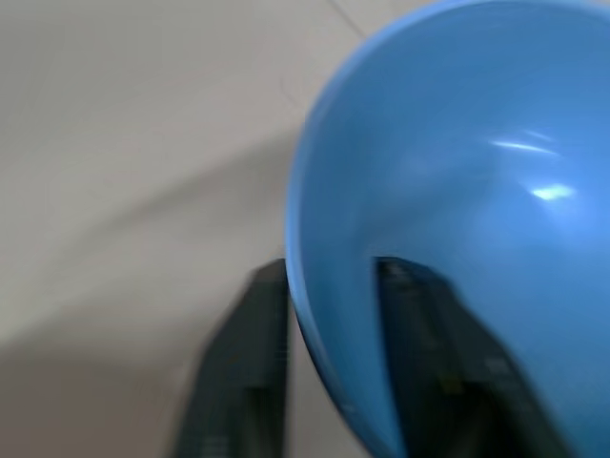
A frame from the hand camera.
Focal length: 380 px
Find how much deeper pixel (x=535, y=172) is than pixel (x=282, y=303) in this image. Measure in centimeters. A rough figure will do. Answer: 5 cm
how much farther is pixel (x=165, y=187) compared to pixel (x=345, y=71)
Measure in centimeters. A rough figure will do. Answer: 6 cm
Say the depth of pixel (x=177, y=199). Measure in centimeters. A rough figure will do. Answer: 14 cm
From the camera's point of view, is pixel (x=419, y=32) or pixel (x=172, y=167) farther away? Answer: pixel (x=172, y=167)
